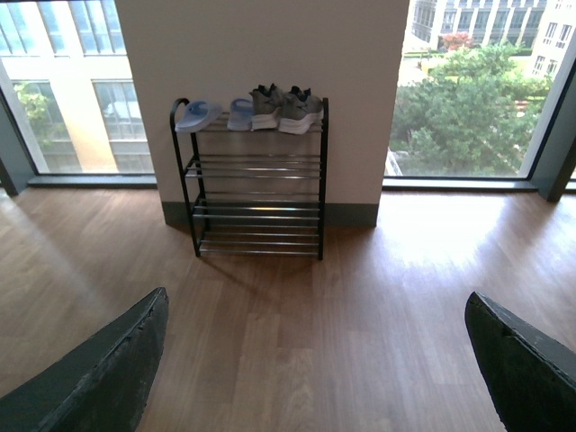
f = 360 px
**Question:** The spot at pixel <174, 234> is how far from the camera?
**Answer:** Close to 56.4 inches.

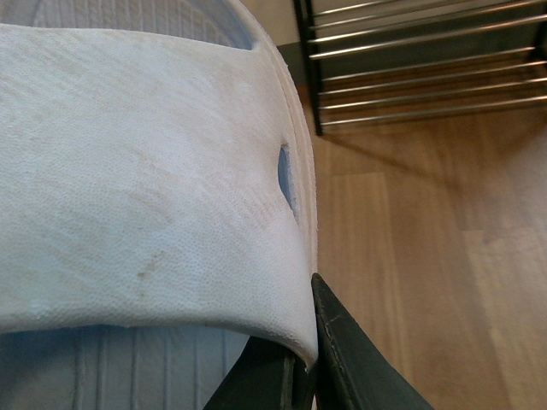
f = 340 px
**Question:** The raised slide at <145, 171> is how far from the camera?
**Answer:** Close to 2.4 inches.

